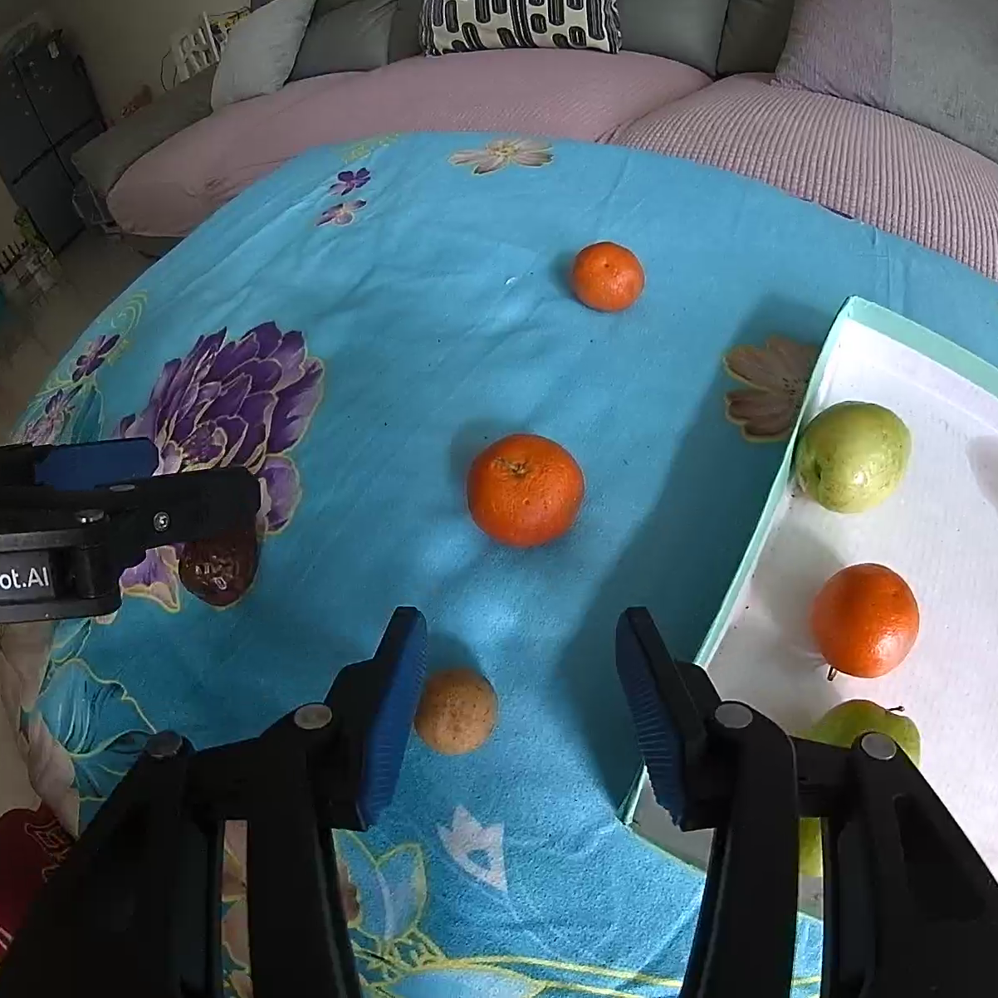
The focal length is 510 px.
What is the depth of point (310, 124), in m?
0.582
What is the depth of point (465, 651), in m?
0.159
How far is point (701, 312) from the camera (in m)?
0.227
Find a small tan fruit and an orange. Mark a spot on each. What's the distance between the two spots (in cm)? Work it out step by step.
Small tan fruit: pixel (457, 707), depth ≈ 13.3 cm
Orange: pixel (525, 486), depth ≈ 15.8 cm
Gap across the image ≈ 6.5 cm
Depth gap = 15.8 − 13.3 = 2.5 cm
Straight-line distance = √(gap across the image² + depth gap²) = √(6.5² + 2.5²) = 7.0 cm
